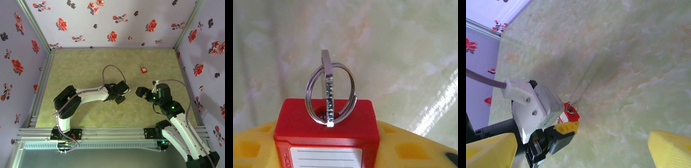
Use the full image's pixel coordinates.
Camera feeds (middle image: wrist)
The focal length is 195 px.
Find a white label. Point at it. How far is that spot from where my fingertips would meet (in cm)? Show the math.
Where the fingertips would meet: pixel (326, 119), depth ≈ 9.5 cm
White label: pixel (325, 161), depth ≈ 7.2 cm
Forward = object depth - fingertip depth = 7.2 - 9.5 = -2.3 cm
Right of the fingertips ≈ -0.1 cm
Down from the fingertips ≈ 0.9 cm
Straight-line distance = √(forward² + right² + down²) = √((-2.3)² + (-0.1)² + 0.9²) = 2.5 cm
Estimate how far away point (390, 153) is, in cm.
6.3
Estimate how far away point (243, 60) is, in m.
0.137
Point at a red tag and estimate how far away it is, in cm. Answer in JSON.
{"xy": [326, 135], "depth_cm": 6.8}
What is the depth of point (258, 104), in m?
0.136
